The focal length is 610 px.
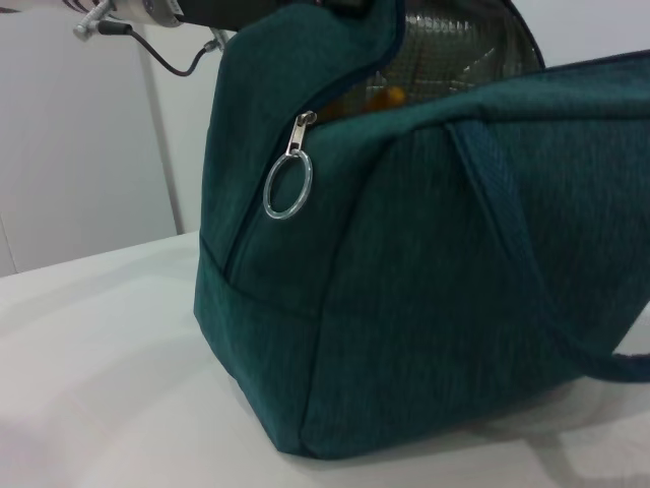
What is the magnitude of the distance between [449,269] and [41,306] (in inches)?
18.20

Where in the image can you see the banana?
[381,99]

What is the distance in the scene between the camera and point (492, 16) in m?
0.340

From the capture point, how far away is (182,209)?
54.90 inches

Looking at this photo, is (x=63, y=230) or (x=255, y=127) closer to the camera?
(x=255, y=127)

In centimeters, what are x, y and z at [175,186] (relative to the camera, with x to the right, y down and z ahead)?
(-35.5, -13.5, 139.4)

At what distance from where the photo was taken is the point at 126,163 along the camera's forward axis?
4.578 feet

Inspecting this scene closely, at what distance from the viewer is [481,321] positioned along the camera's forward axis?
23.7cm

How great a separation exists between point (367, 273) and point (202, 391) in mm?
188

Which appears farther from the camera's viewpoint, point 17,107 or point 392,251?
point 17,107

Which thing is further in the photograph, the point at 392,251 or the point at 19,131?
the point at 19,131

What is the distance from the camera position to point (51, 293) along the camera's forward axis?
60.5 centimetres

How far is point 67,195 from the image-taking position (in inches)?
54.16

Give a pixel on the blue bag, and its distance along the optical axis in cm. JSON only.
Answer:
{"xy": [427, 286], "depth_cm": 22.9}

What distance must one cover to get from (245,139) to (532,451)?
19.2 cm

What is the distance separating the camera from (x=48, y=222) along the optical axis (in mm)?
1384

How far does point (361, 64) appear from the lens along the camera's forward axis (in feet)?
0.861

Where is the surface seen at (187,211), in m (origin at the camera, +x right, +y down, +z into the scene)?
(-0.322, -0.077, 1.371)

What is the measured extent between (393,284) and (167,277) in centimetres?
43.3
